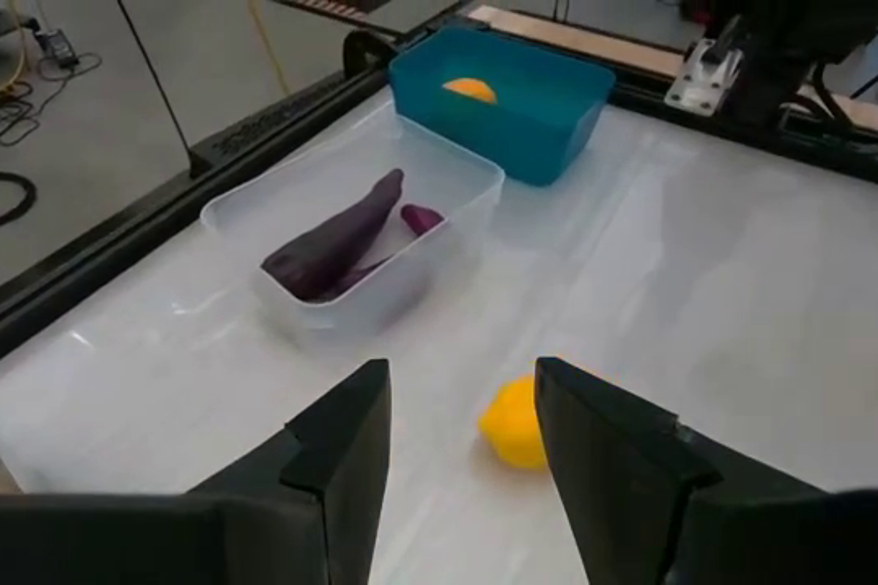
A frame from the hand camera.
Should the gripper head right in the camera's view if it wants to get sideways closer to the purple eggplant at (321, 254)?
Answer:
no
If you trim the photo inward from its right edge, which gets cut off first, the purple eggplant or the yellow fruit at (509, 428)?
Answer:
the yellow fruit
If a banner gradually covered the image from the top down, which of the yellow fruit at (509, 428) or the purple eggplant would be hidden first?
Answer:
the purple eggplant
